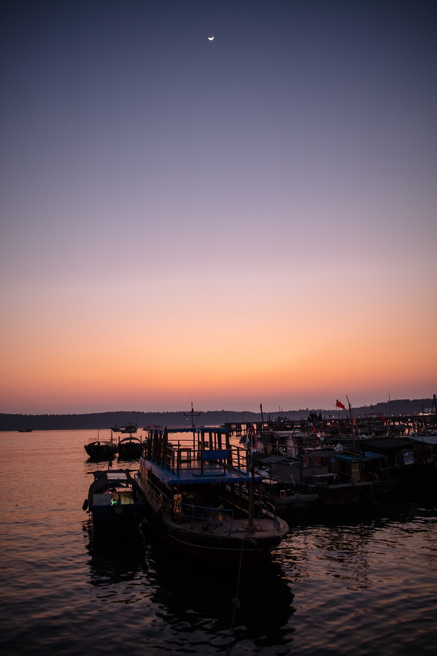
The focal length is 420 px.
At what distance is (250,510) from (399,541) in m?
12.1

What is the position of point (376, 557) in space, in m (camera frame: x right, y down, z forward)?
(8.43, 12.21, 22.44)

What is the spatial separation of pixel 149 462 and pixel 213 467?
9.97 m

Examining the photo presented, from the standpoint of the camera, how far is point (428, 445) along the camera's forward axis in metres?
48.2

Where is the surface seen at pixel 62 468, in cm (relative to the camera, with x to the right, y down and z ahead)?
(-2713, 2450, 7338)

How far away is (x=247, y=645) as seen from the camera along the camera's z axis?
13914 millimetres

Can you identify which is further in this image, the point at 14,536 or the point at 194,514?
the point at 14,536

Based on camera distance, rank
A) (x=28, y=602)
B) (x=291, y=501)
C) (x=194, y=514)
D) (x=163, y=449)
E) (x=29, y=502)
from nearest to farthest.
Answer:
(x=28, y=602) < (x=194, y=514) < (x=163, y=449) < (x=291, y=501) < (x=29, y=502)

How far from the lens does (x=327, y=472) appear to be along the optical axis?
3772 centimetres

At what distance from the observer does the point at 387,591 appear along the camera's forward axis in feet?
58.8

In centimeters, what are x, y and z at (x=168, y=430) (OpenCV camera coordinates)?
(-321, 656, 2689)

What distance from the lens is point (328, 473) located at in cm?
3856

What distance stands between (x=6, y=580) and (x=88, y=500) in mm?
8451

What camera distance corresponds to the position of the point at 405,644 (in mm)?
13742

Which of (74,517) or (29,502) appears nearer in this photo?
(74,517)

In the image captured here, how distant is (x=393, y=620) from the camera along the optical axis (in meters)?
15.4

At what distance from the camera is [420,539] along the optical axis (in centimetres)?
2555

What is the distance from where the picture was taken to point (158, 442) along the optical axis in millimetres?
30266

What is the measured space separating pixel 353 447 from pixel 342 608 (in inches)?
1261

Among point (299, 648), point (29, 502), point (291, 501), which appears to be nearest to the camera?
point (299, 648)

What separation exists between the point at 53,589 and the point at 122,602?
395cm

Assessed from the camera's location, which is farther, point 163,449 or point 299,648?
point 163,449

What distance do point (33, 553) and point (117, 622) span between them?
11.4 m
